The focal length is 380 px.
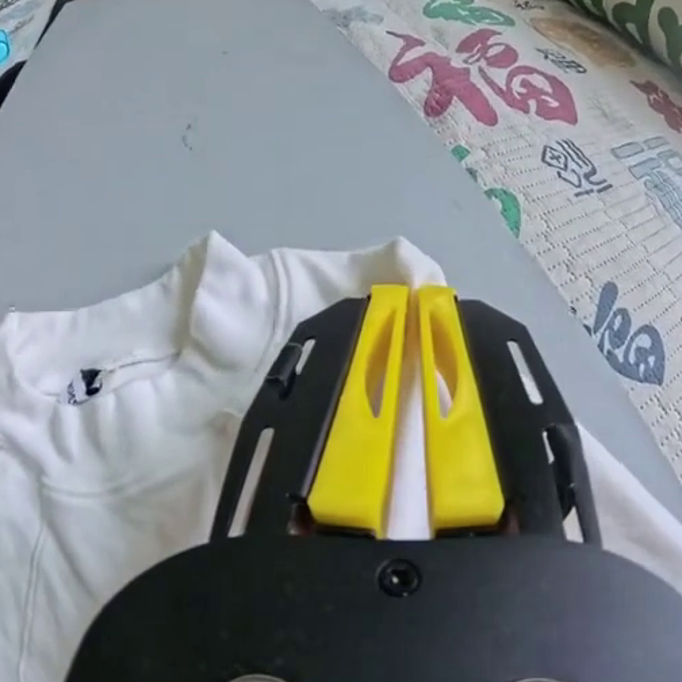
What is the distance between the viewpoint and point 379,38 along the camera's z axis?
420mm

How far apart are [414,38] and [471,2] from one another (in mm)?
272

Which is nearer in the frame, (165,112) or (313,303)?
(313,303)

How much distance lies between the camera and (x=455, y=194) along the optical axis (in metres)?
0.292

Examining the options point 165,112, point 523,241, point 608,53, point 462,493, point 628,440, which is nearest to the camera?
point 462,493

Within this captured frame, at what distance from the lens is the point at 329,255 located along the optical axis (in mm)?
257

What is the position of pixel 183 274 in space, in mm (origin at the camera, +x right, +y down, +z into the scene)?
(-110, -43, 252)

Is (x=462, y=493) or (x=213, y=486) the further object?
(x=213, y=486)

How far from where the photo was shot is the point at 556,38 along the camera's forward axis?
0.464 metres

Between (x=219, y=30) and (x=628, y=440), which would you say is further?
(x=219, y=30)

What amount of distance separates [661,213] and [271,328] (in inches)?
16.16

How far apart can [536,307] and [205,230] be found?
257mm

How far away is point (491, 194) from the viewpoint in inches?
11.70

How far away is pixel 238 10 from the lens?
467 millimetres

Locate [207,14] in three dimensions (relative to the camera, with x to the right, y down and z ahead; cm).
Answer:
(-25.4, -52.4, 46.8)

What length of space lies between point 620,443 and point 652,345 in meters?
0.105

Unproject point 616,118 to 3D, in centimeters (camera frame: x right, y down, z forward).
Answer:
(37.0, -29.6, 36.4)

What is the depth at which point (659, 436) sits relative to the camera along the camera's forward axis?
0.206 metres

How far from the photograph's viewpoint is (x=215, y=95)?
0.361 metres

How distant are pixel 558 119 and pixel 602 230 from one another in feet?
0.584

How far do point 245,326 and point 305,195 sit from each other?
12.9cm

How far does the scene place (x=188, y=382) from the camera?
226 millimetres

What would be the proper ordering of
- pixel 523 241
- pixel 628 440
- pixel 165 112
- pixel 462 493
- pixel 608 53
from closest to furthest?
pixel 462 493
pixel 628 440
pixel 523 241
pixel 165 112
pixel 608 53
